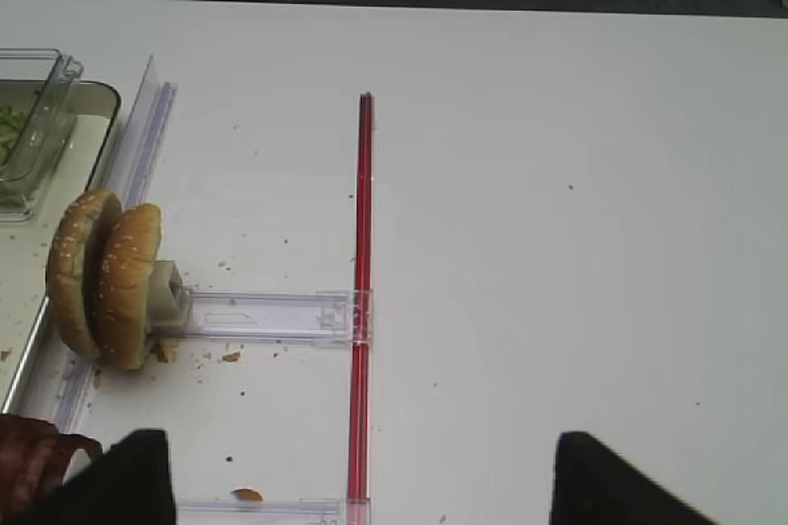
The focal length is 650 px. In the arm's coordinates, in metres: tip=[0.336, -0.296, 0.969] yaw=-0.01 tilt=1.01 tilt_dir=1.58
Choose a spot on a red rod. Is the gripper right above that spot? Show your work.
Red rod: at (362, 346)
Going straight down, the gripper lands: below the picture
Offset right in the picture ~ -0.005 m
Offset up in the picture ~ 0.169 m
Picture right, in the arm's axes = (cos(yaw), sin(yaw)) = (cos(-0.01), sin(-0.01)) = (1.000, -0.010)
Picture up, in the arm's axes = (-sin(yaw), cos(yaw)) = (0.010, 1.000)
Move = offset right * picture right + offset up * picture up = -0.005 * (1.000, -0.010) + 0.169 * (0.010, 1.000) = (-0.003, 0.169) m
Goal = tip + move = (0.336, -0.296) + (-0.003, 0.169) = (0.333, -0.127) m
Distance to move = sqrt((-0.003)**2 + 0.169**2) = 0.169 m
Lined up (within 0.02 m)? 0.169 >= 0.02, so no
